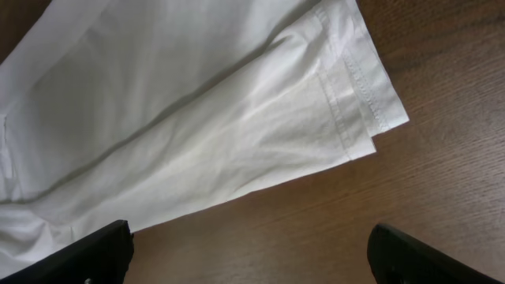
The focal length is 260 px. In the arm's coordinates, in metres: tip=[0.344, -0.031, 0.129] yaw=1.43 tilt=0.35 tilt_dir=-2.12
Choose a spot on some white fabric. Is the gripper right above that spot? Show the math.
White fabric: pixel (183, 102)
Going straight down, the gripper lands at: (303, 137)
Error right in the picture: about -0.117 m
Error up in the picture: about 0.024 m
Picture right, in the arm's axes = (cos(yaw), sin(yaw)) = (cos(1.43), sin(1.43)) = (0.140, 0.990)
Picture up, in the arm's axes = (-sin(yaw), cos(yaw)) = (-0.990, 0.140)
Move = error right * picture right + error up * picture up = -0.117 * (0.140, 0.990) + 0.024 * (-0.990, 0.140) = (-0.040, -0.112) m
Goal = tip + move = (0.344, -0.031) + (-0.040, -0.112) = (0.304, -0.143) m
Length of the move = sqrt((-0.040)^2 + (-0.112)^2) = 0.119 m
Lined up (within 0.02 m)? 0.119 >= 0.02, so no
